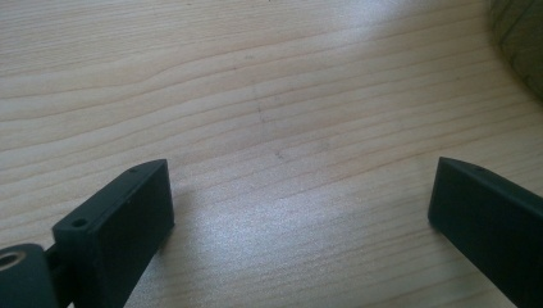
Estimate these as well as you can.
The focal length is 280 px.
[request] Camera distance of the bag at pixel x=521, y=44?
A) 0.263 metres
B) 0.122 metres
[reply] B) 0.122 metres
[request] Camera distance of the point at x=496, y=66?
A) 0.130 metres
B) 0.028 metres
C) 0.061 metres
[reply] A) 0.130 metres
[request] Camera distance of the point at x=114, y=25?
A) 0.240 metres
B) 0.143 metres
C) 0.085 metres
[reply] B) 0.143 metres
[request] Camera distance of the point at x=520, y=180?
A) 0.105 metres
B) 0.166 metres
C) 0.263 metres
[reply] A) 0.105 metres
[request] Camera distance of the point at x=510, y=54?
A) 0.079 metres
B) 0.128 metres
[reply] B) 0.128 metres
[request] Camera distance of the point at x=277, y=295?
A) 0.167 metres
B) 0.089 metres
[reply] B) 0.089 metres
